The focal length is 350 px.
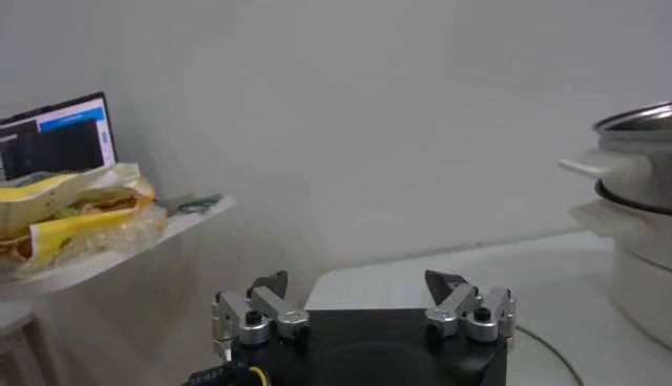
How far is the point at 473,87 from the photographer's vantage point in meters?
0.62

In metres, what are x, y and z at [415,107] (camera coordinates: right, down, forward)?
(0.143, -0.167, 0.649)

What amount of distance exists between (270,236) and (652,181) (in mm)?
635

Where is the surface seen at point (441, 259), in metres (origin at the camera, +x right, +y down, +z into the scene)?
(0.193, 0.120, 0.650)

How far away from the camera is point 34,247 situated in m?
0.31

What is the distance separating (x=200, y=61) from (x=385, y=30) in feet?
1.25

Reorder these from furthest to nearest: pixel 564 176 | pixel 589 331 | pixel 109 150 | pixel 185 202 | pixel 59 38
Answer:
pixel 59 38 → pixel 109 150 → pixel 564 176 → pixel 185 202 → pixel 589 331

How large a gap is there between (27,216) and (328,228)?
49.0cm

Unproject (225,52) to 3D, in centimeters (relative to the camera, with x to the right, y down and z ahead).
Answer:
(-23.0, -28.9, 69.2)

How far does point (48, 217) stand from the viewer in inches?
13.88

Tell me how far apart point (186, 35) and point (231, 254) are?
1.556ft

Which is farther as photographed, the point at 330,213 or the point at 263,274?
the point at 263,274

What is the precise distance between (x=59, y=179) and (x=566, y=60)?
2.462ft

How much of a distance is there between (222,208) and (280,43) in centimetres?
34.0

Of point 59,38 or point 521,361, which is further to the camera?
point 59,38

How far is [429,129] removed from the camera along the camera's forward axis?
0.65 m

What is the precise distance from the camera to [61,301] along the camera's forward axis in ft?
2.99

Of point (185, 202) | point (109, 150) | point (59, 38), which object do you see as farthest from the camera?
point (59, 38)

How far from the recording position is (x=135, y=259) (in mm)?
839

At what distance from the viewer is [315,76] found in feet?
2.20

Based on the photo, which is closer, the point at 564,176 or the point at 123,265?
the point at 564,176

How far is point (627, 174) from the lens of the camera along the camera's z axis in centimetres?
31.1

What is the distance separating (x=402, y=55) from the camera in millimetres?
633
